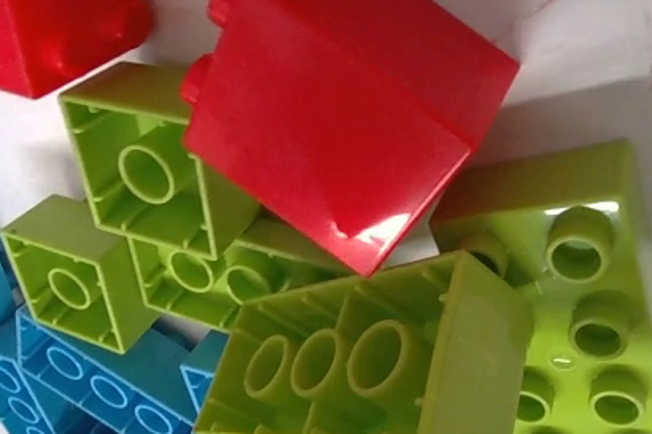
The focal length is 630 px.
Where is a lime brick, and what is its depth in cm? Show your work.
Location: (150, 191)
Edge pixels: (100, 75), (201, 256)
Apparent size = √((201 − 100)² + (256 − 75)²) = 207 px
Real size ≈ 4.0 cm
Distance from the camera = focal length × real size ÷ apparent size = 630 × 4.0 ÷ 207 = 12.2 cm
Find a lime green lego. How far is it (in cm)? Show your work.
Location: (73, 266)
Edge pixels: (45, 199), (110, 349)
Apparent size = √((110 − 45)² + (349 − 199)²) = 163 px
Real size ≈ 4.3 cm
Distance from the camera = focal length × real size ÷ apparent size = 630 × 4.3 ÷ 163 = 16.6 cm
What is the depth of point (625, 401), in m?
0.11
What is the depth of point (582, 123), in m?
0.10
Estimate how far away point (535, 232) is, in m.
0.10
